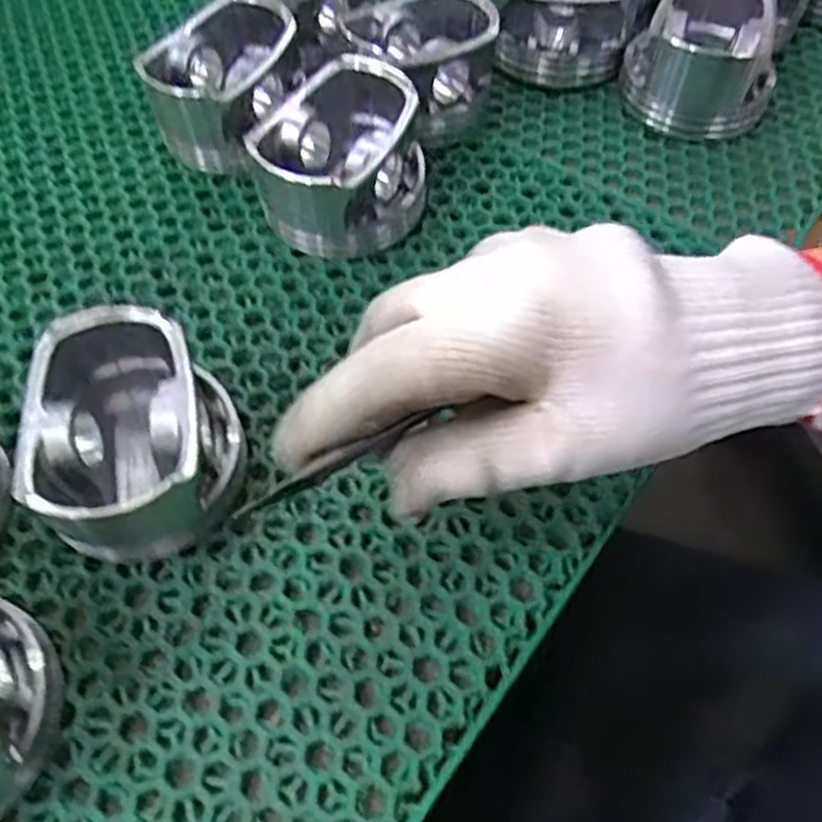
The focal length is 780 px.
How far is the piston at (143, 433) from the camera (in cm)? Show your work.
Endpoints: (128, 304), (128, 563)
Physical size ≈ 9.1 cm
Size in pixels = 563 − 304 = 259 px
Depth = focal length × physical size ÷ size in pixels = 780 × 9.1 ÷ 259 = 27.4 cm
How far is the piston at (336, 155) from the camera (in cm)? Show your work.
Endpoints: (345, 53), (345, 258)
Physical size ≈ 9.2 cm
Size in pixels = 258 − 53 = 205 px
Depth = focal length × physical size ÷ size in pixels = 780 × 9.2 ÷ 205 = 35.0 cm
